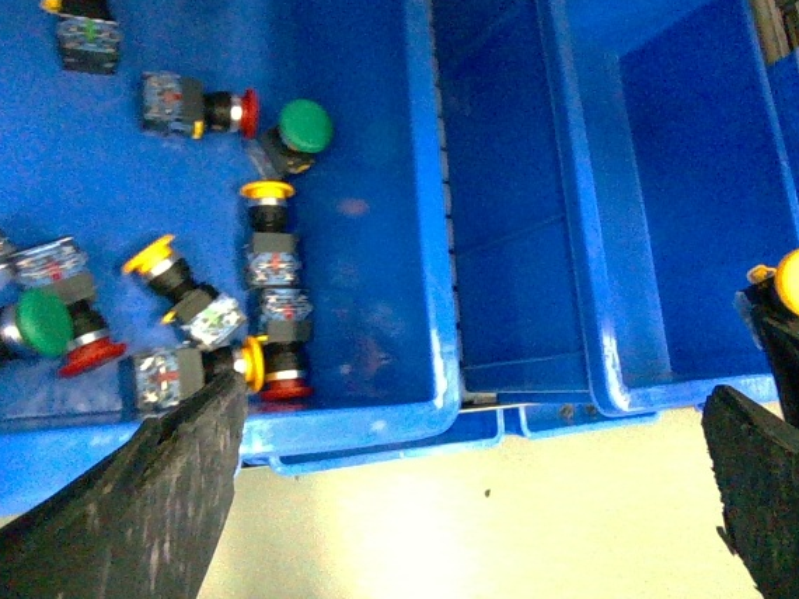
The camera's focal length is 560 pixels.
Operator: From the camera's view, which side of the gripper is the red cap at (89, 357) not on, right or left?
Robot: right
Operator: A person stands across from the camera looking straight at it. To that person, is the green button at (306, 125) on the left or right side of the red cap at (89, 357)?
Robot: left
